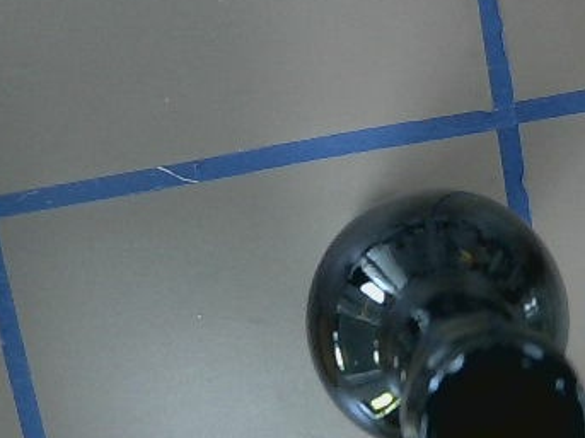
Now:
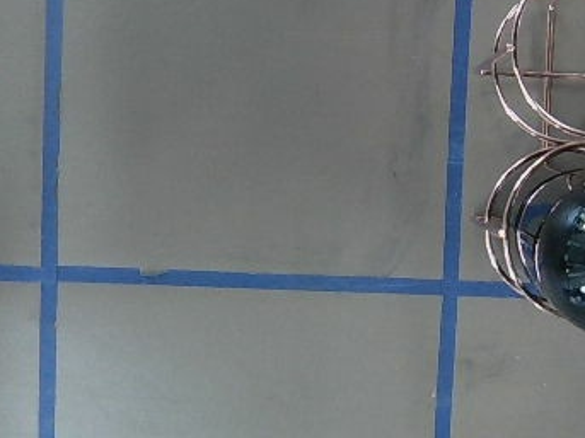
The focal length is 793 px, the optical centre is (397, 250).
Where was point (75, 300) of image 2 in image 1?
[544, 143]
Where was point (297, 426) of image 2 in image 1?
out of view
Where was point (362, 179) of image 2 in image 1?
out of view
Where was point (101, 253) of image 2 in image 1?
[568, 73]
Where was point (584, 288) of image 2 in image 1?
out of view
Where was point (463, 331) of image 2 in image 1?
out of view
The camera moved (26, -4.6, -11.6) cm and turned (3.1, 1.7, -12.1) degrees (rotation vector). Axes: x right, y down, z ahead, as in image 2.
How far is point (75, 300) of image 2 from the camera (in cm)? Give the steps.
Same point in image 1: (544, 143)
Lens distortion: small
Without the rotation = (544, 143) rotated by (-3.1, -1.7, 12.1) degrees = (534, 217)
Parallax in x = 534 - 75 = 459 px
Pixels from centre = 534 - 397 = 137 px
Depth = (focal length * move right - pixels from centre * move ahead) / parallax = (793 * 26 - 137 * (-11.6)) / 459 = (20618 - (-1589.2)) / 459 = 22207.2 / 459 = 48.4 cm
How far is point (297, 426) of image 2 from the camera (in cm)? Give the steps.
Same point in image 1: out of view, so can't triangulate
Depth by eye ≈ 49.5 cm
